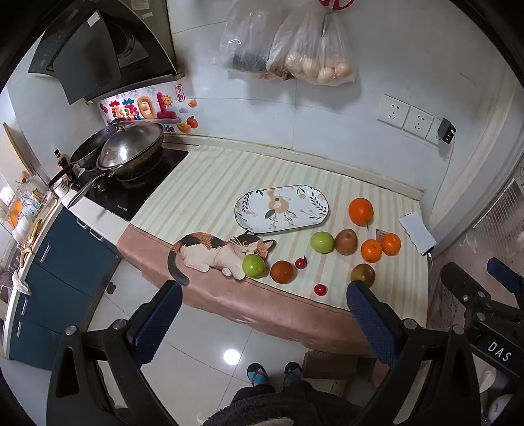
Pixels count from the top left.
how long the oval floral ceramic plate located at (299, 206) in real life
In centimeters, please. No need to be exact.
28 cm

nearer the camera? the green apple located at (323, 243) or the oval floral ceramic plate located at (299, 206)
the green apple

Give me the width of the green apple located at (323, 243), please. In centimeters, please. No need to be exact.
6 cm

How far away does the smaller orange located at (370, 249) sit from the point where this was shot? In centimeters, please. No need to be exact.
47 cm

